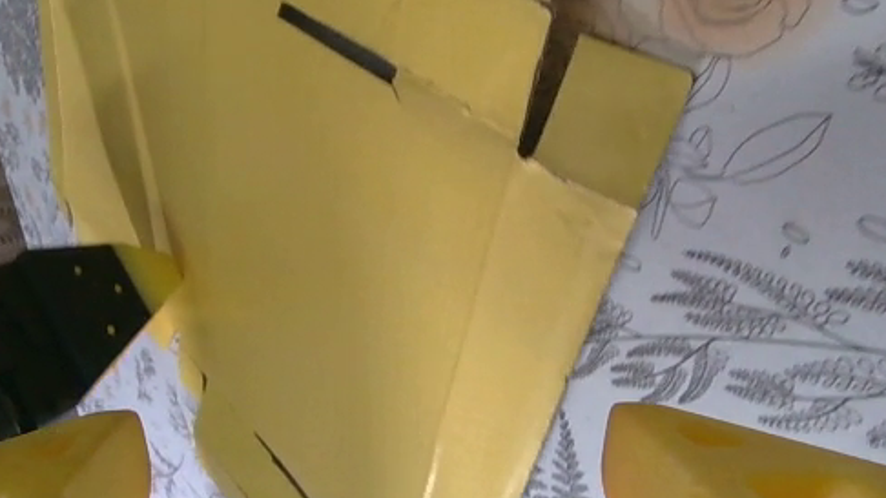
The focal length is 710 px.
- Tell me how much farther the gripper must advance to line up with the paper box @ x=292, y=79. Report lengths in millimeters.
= 143
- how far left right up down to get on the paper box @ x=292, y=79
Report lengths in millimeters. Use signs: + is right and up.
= [-23, 4]
